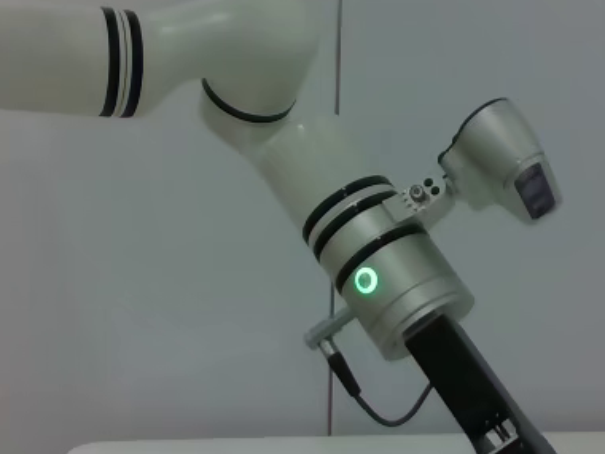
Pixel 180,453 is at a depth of 76.6 centimeters.
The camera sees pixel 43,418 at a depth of 78.1 centimeters.
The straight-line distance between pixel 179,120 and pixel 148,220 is 8.2 centimeters.
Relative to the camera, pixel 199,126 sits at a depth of 75.2 centimeters.
